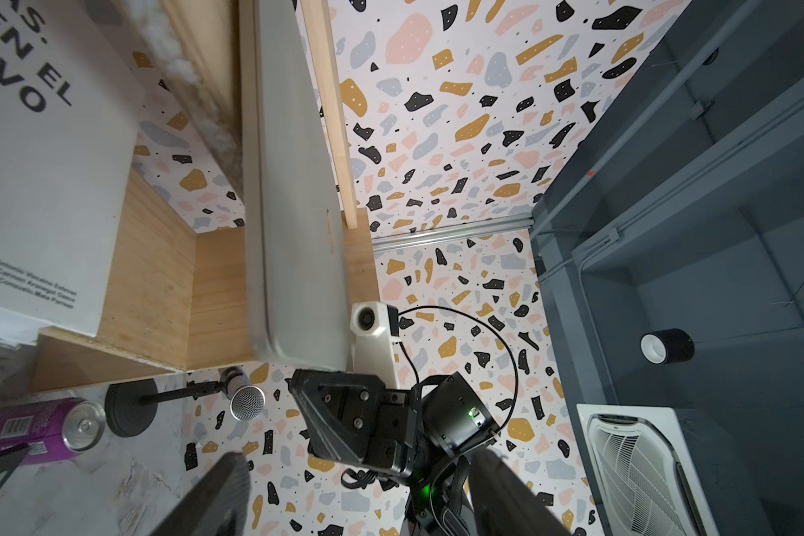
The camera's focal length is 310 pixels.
end effector advance needed to reach the microphone at <246, 397> - 30 cm.
end effector tip to the purple can at <61, 426> distance - 42 cm.
the microphone at <246, 397> lateral position vs fingertips - 18 cm left.
